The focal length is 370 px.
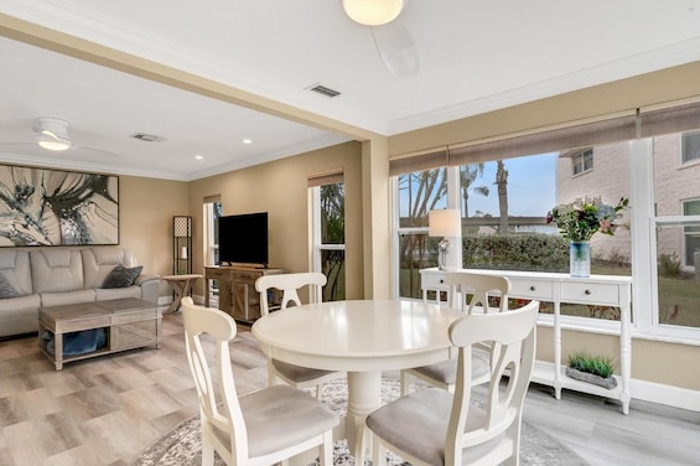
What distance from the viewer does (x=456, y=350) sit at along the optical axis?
153 cm

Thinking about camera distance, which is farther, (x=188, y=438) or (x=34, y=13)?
(x=188, y=438)

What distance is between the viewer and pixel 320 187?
16.3ft

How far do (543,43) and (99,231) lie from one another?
6.60 metres

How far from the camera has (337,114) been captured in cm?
351

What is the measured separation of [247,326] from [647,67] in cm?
496

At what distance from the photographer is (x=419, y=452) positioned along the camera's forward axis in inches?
51.1

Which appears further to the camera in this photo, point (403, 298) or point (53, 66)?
point (403, 298)

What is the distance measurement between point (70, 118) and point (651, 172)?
17.2 feet

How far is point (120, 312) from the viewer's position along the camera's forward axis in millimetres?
3821

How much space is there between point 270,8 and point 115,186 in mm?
5556

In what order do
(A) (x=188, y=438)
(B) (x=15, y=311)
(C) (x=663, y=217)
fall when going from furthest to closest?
1. (B) (x=15, y=311)
2. (C) (x=663, y=217)
3. (A) (x=188, y=438)

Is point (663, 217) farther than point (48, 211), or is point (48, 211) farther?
point (48, 211)

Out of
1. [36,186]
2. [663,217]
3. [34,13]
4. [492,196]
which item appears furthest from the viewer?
[36,186]

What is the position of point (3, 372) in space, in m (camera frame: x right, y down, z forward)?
(-3.24, 1.30, 3.46)

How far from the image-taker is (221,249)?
5.92 m

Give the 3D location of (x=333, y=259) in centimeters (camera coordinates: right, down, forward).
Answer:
(-21, 35, 484)

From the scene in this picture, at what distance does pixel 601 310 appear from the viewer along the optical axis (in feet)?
9.73

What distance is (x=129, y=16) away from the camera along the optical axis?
6.79ft

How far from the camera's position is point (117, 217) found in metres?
6.27

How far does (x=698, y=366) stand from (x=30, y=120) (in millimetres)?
6209

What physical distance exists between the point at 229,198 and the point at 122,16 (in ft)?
14.0

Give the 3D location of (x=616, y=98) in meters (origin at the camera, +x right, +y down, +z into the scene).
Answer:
(1.96, -0.99, 2.71)
